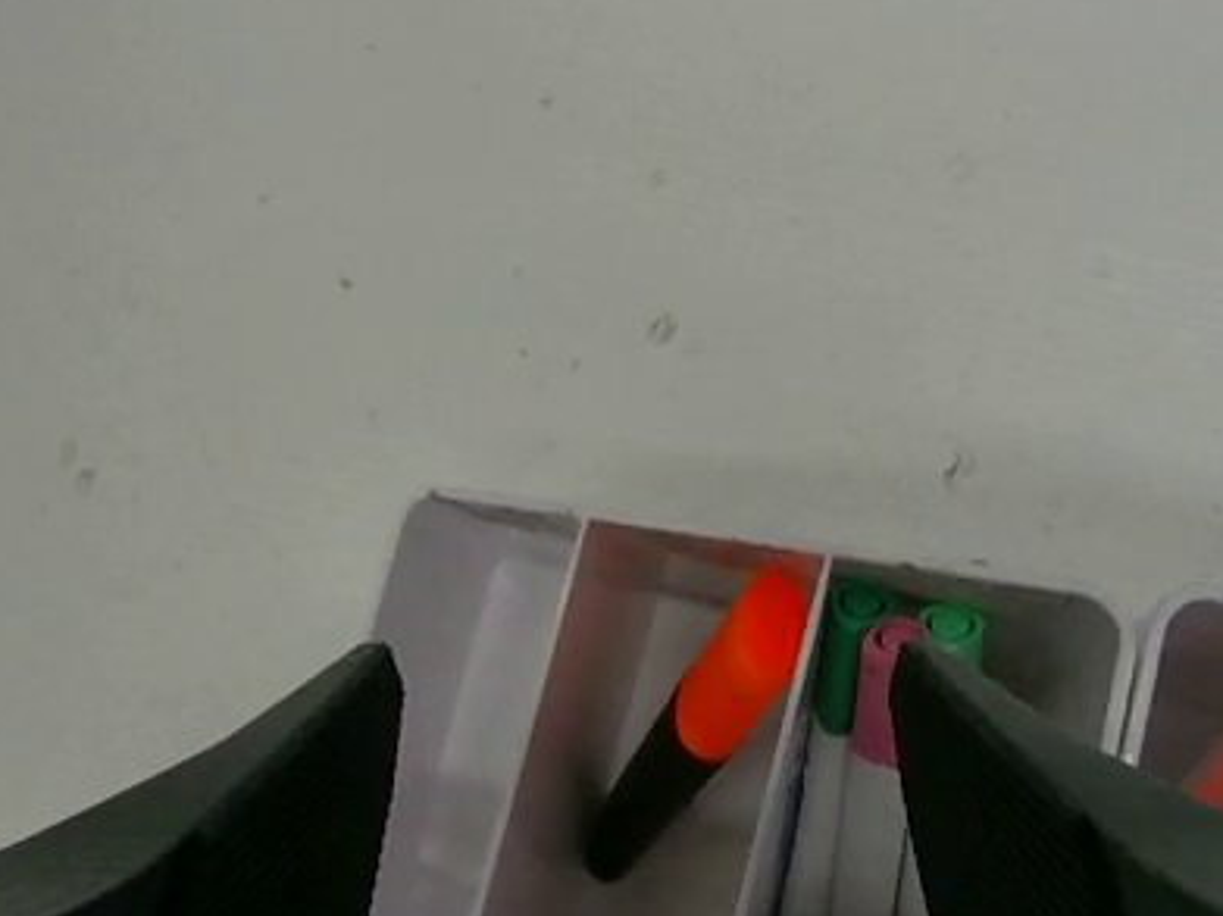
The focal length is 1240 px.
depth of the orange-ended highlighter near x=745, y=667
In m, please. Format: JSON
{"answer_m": 0.242}
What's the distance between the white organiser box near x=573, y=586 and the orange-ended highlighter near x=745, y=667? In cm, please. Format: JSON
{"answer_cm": 3.7}
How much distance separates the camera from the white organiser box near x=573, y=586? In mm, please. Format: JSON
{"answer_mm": 242}
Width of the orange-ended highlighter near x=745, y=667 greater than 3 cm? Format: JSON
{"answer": false}
